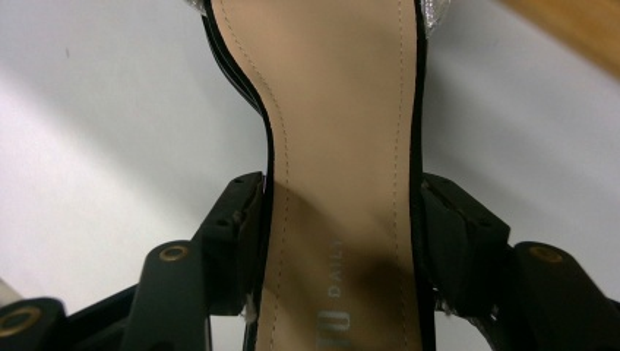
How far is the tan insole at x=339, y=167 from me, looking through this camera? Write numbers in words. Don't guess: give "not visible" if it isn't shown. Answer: Eight centimetres.
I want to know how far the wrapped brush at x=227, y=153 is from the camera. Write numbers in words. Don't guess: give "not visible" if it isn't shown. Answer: not visible
